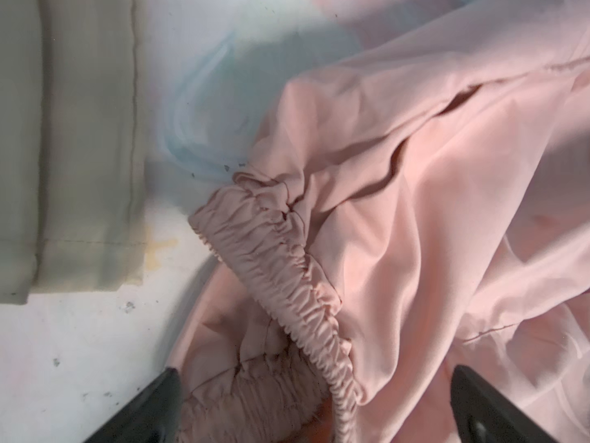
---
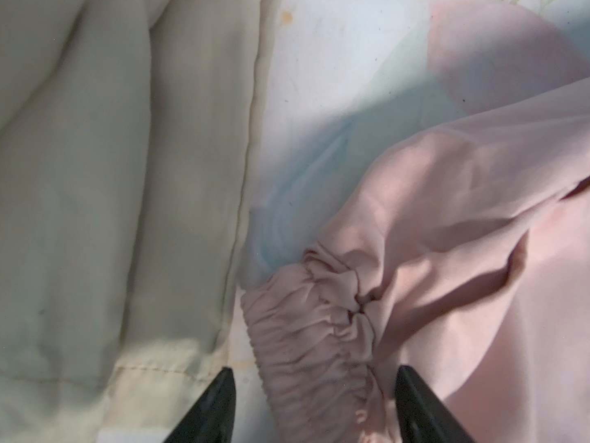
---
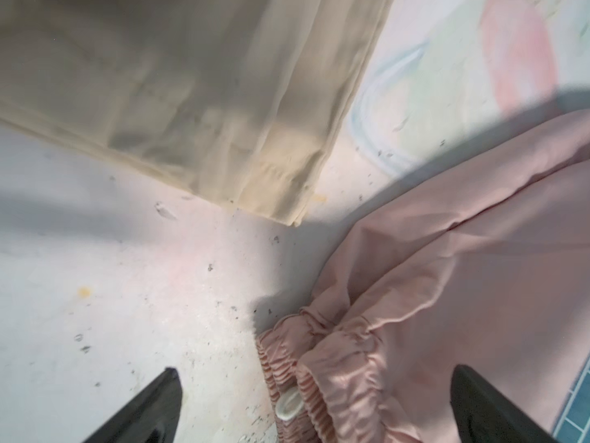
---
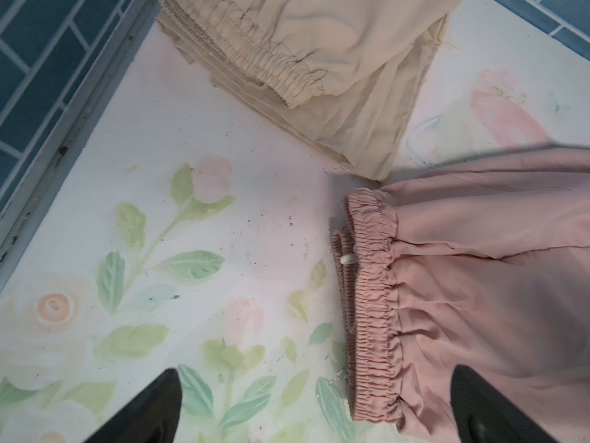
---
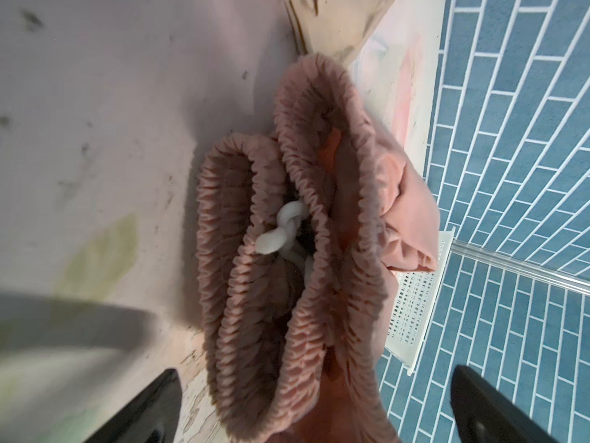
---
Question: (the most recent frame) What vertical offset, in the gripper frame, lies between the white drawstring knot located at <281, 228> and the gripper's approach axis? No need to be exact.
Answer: 4 cm up

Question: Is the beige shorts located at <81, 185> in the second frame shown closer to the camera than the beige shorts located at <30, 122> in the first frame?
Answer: yes

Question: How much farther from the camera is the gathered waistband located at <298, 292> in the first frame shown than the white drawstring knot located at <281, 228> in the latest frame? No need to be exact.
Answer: 3 cm

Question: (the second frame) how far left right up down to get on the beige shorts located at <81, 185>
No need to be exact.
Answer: 8 cm to the left; 6 cm up

